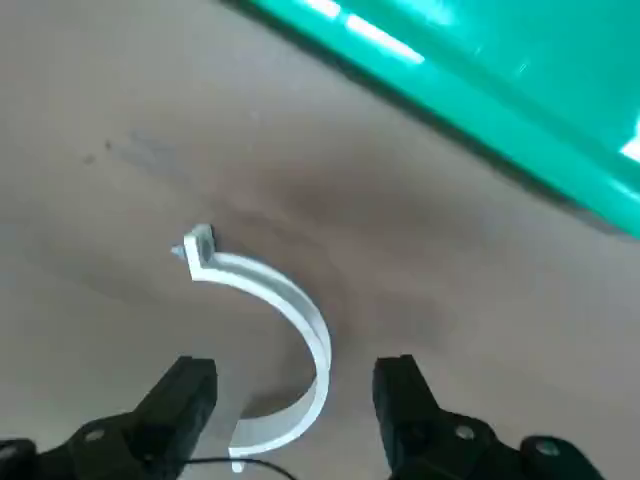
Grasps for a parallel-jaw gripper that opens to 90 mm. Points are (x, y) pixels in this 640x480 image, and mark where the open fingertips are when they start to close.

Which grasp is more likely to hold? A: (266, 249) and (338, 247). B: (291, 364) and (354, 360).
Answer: B

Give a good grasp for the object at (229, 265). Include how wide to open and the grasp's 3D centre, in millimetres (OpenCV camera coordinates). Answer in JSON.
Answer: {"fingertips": [[292, 344], [350, 344]], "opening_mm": 31, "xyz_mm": [-1, 53, 204]}

